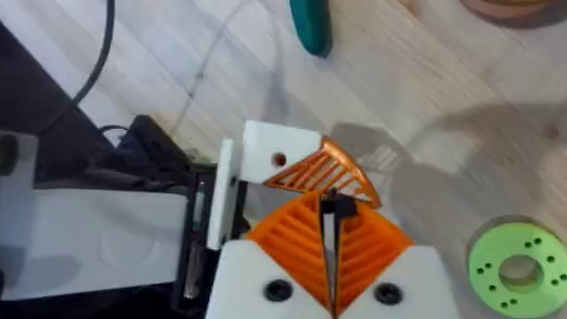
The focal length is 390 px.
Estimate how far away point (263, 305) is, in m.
0.13
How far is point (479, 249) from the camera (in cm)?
36.8
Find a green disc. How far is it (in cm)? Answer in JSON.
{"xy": [527, 296], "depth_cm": 36.0}
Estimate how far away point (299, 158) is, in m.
0.25
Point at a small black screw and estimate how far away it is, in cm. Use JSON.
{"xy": [387, 291], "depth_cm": 14.1}
